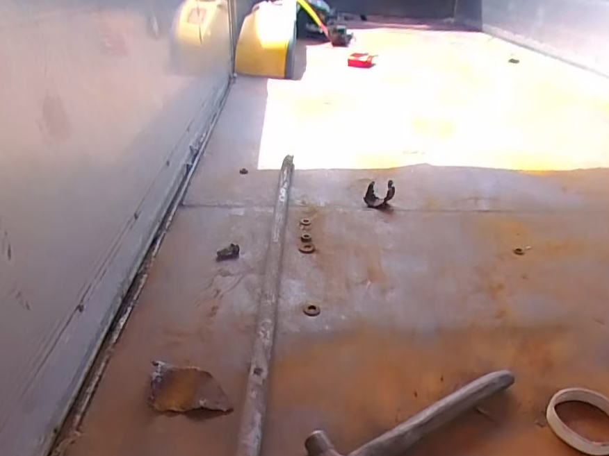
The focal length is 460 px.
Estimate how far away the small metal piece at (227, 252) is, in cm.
83.5
